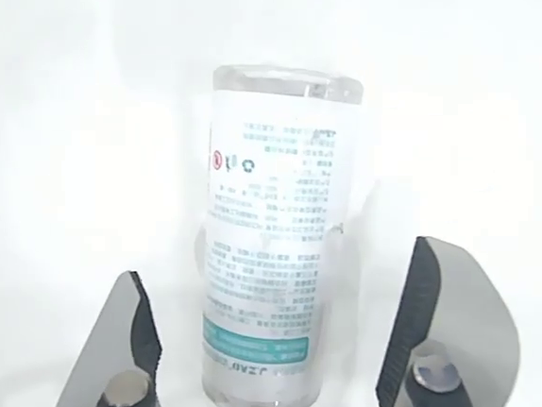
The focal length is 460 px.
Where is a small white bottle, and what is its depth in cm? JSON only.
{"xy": [283, 127], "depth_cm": 10.8}
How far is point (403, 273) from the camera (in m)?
0.156
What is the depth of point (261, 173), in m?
0.111
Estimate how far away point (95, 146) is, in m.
0.150
